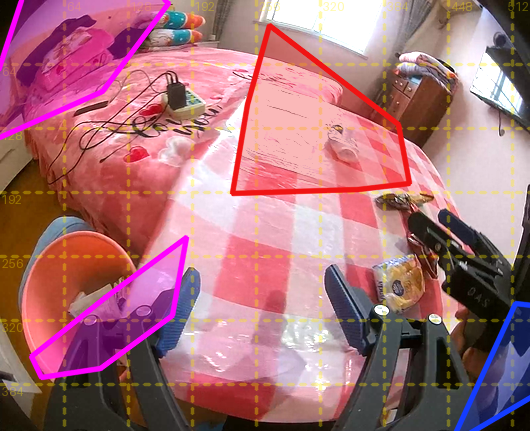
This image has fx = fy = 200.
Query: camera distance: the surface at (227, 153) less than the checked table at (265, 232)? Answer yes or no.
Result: No.
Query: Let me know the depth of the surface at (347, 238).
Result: 0.199 m.
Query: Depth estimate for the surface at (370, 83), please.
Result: 1.859 m.
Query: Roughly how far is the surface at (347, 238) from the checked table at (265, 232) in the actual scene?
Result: 0.088 m.
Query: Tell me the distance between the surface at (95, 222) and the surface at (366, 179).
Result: 0.577 m.
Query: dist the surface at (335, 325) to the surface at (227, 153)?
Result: 0.207 m.
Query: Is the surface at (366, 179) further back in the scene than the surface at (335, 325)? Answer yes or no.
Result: Yes.
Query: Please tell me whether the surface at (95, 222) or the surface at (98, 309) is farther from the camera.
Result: The surface at (95, 222).
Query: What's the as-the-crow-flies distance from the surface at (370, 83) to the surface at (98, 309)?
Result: 2.910 m.
